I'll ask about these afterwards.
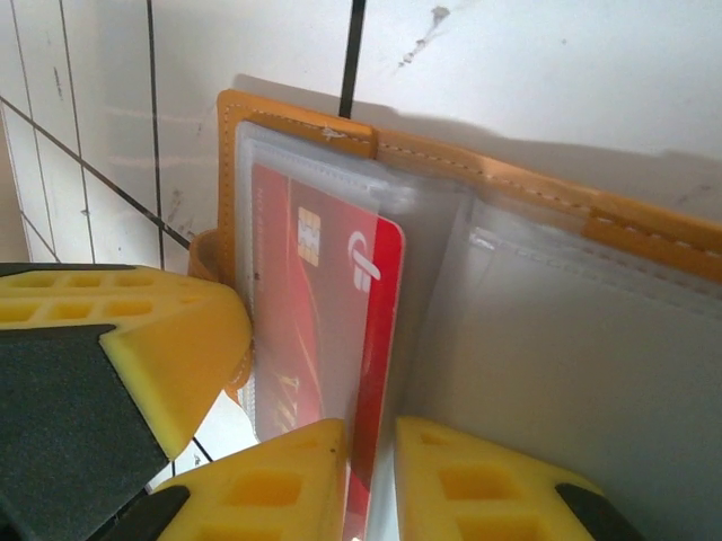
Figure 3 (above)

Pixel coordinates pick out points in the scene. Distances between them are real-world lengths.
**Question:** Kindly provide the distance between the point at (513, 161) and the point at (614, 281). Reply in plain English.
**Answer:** From the point at (513, 161) to the point at (614, 281) it is 1 inch.

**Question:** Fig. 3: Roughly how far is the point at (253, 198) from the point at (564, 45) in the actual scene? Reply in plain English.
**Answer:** Between the point at (253, 198) and the point at (564, 45), the distance is 3 inches.

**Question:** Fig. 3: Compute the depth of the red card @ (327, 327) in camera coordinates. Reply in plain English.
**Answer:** The distance between the lens and the red card @ (327, 327) is 4 inches.

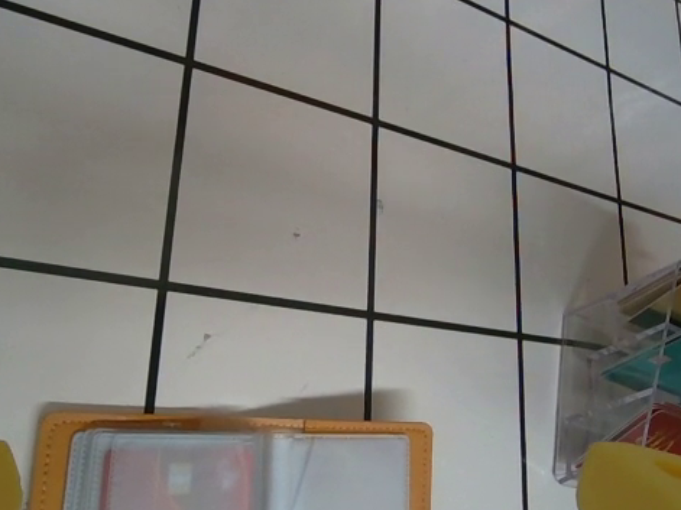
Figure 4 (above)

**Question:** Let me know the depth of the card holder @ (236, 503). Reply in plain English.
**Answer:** The camera is separated from the card holder @ (236, 503) by 8 inches.

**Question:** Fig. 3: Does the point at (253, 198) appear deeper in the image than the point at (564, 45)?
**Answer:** Yes

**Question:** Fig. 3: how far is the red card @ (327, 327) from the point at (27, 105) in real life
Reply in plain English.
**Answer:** The Euclidean distance from the point at (27, 105) to the red card @ (327, 327) measures 13 inches.

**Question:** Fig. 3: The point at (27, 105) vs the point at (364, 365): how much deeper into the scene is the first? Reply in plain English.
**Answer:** The difference in camera distance, the point at (27, 105) minus the point at (364, 365), is 8 inches.

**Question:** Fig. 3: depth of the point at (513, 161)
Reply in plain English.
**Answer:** The estimated depth of the point at (513, 161) from the camera is 3 inches.

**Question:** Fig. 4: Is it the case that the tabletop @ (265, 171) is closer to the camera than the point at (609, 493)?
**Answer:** No

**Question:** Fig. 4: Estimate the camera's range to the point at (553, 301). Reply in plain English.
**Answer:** Seen from the camera, the point at (553, 301) lies at a depth of 14 inches.

